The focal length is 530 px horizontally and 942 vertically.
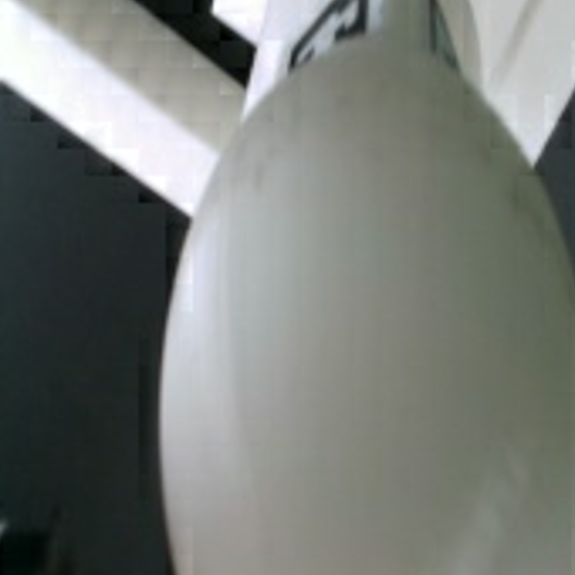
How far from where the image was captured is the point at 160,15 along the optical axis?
0.202 m

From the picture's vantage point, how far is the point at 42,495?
1.085ft

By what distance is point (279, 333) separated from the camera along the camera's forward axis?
2.65 inches

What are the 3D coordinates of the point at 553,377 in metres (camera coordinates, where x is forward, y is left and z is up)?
(0.068, -0.033, -0.006)

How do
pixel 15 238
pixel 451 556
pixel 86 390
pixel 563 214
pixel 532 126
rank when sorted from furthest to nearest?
pixel 86 390 → pixel 15 238 → pixel 563 214 → pixel 532 126 → pixel 451 556

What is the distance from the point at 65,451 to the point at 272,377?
28.0cm

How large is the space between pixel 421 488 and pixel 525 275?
0.020 meters

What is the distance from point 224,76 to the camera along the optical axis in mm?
206

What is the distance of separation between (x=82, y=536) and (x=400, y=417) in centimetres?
32.5

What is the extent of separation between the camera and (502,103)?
174 mm

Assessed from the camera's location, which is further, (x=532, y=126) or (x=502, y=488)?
(x=532, y=126)

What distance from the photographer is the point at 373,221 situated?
6.6 centimetres

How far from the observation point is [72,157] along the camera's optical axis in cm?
23.1

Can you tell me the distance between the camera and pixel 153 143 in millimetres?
189

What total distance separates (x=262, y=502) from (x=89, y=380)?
0.242 metres

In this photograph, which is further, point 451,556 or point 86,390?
point 86,390

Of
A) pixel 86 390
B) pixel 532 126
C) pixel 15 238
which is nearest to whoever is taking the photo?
pixel 532 126

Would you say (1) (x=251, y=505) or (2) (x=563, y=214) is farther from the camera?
(2) (x=563, y=214)

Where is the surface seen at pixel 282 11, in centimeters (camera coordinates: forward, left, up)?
(14.0, 0.1, 4.1)

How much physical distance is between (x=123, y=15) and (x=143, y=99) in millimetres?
25

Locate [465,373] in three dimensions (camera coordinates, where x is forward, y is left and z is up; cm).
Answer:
(6.5, -2.1, -0.6)

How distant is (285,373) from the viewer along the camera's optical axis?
0.067 m
